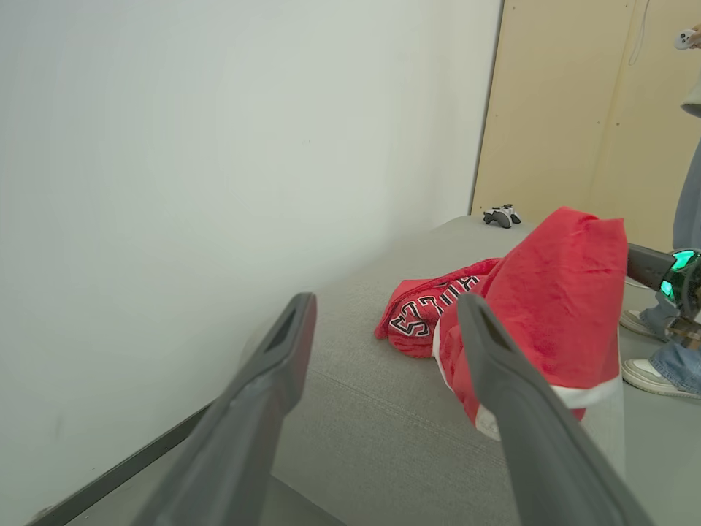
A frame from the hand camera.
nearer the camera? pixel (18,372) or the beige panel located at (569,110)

Pixel (18,372).

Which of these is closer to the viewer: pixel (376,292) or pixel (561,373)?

Pixel (561,373).

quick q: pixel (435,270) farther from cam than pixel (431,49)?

No.

